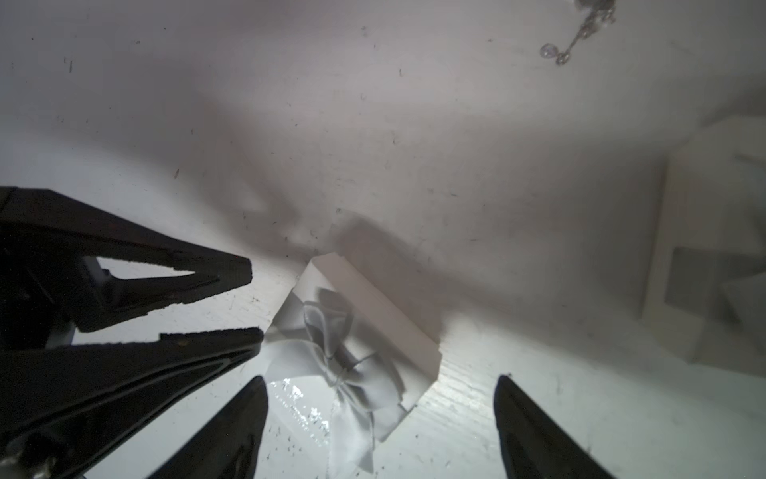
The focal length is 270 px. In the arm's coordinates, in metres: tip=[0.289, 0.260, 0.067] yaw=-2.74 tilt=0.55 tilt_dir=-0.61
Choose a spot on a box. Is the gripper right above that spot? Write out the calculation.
Box: pixel (352, 332)
Where the gripper would land: (397, 364)
Offset right in the image ≈ -0.020 m
Offset up in the image ≈ 0.012 m
Image right, in the arm's axes = (cos(yaw), sin(yaw)) = (cos(-2.74), sin(-2.74)) = (-0.920, -0.391)
Image up, in the arm's axes = (-sin(yaw), cos(yaw)) = (0.391, -0.920)
Move = offset right × image right + offset up × image up = -0.020 × (-0.920, -0.391) + 0.012 × (0.391, -0.920) = (0.023, -0.003) m
Goal = tip + move = (0.289, 0.260) + (0.023, -0.003) = (0.312, 0.257) m
Distance to move = √(0.023² + (-0.003)²) = 0.023 m
Lined up (within 0.02 m)? 0.023 ≥ 0.02, so no
